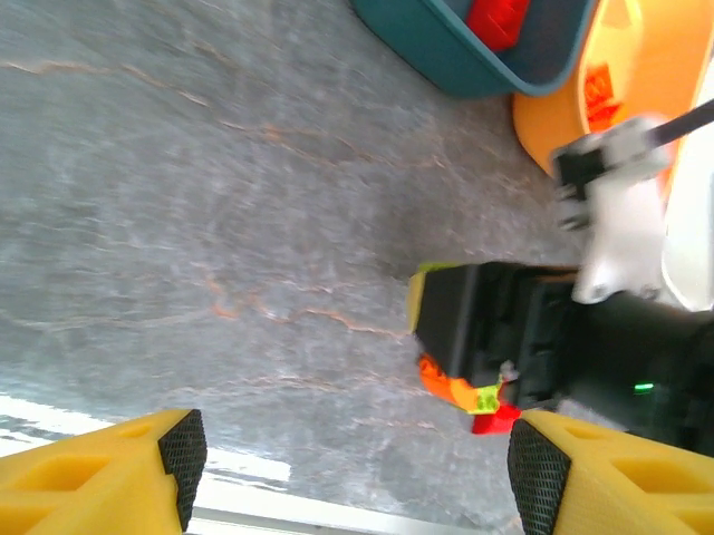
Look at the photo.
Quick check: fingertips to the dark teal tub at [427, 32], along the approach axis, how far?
Something like 0.208 metres.
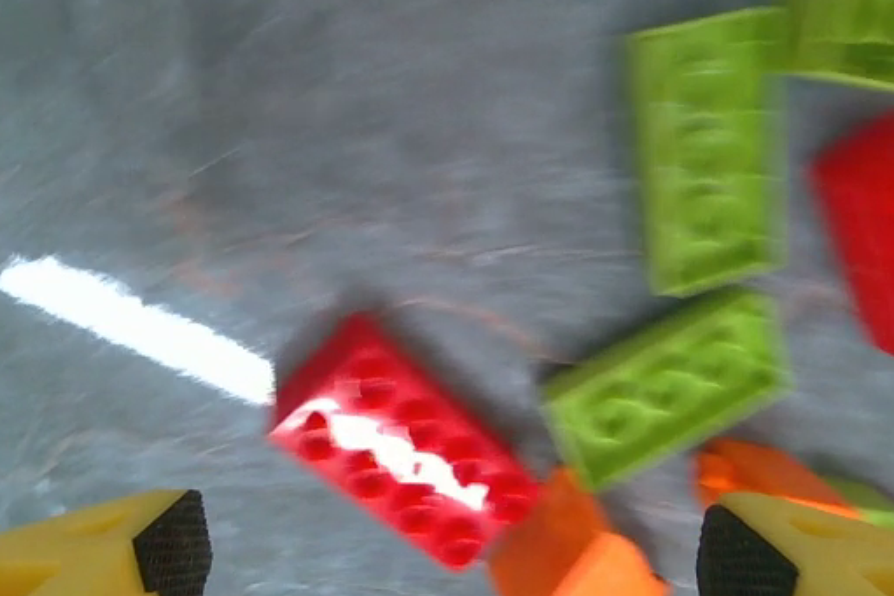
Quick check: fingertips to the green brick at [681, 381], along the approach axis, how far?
Something like 0.085 metres.
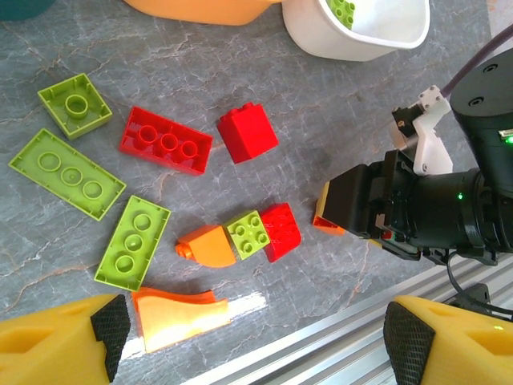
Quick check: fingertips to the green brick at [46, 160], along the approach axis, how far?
Something like 0.125 metres.
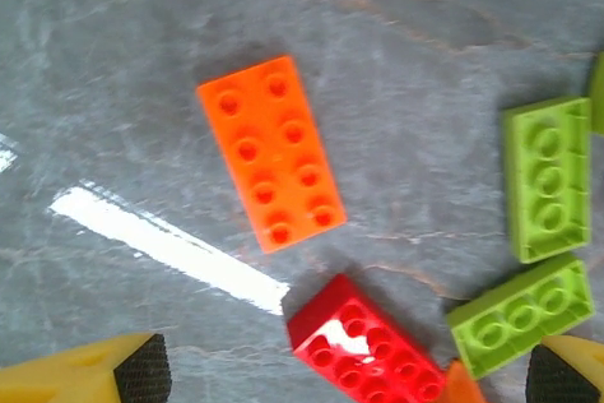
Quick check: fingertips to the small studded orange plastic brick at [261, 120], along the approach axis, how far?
Something like 0.086 metres.
